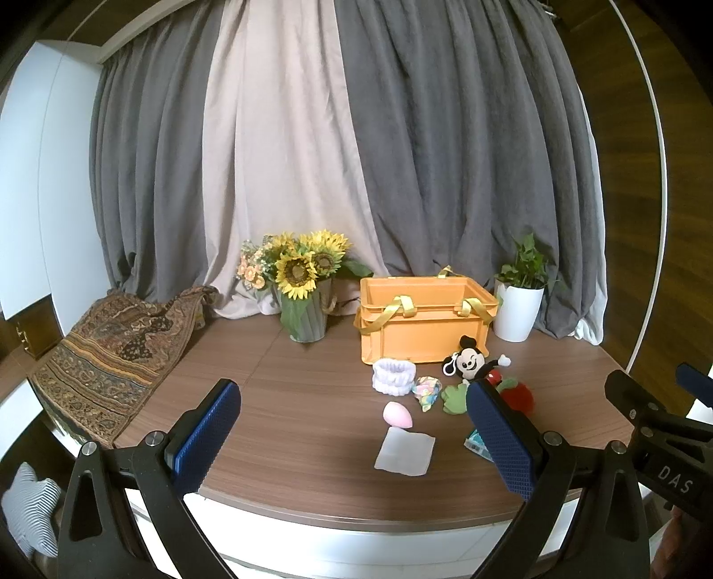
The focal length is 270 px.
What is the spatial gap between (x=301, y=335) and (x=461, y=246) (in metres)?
0.480

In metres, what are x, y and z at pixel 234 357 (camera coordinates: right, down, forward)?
(-0.292, 0.134, 0.618)

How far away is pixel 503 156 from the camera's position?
1.952ft

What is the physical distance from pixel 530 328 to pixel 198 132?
1108mm

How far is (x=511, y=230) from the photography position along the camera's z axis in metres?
0.657

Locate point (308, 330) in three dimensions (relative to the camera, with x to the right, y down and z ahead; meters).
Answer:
(-0.109, 0.068, 0.664)

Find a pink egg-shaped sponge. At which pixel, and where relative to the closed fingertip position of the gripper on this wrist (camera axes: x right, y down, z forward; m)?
(398, 414), offset (0.071, 0.142, 0.272)

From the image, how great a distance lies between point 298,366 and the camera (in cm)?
58.4

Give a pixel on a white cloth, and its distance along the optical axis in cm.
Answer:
(404, 452), 35.3 cm

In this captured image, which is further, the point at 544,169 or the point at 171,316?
the point at 171,316

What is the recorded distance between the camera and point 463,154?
1.998 feet

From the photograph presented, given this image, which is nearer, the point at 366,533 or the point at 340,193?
the point at 366,533

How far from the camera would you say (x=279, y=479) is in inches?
12.39

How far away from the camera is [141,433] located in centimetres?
35.3

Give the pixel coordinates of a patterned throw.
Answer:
[112,356]

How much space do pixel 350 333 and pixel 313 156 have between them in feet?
1.573

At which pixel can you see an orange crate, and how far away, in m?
(424,325), 0.538 m

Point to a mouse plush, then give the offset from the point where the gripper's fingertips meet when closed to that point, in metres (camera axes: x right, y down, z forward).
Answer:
[468,363], offset (0.224, 0.083, 0.360)

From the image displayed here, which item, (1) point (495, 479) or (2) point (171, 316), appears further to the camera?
(2) point (171, 316)

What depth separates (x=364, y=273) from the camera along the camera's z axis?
727mm

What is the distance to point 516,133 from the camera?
0.522m

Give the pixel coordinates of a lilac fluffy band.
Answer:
(395, 377)

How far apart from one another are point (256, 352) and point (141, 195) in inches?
27.05
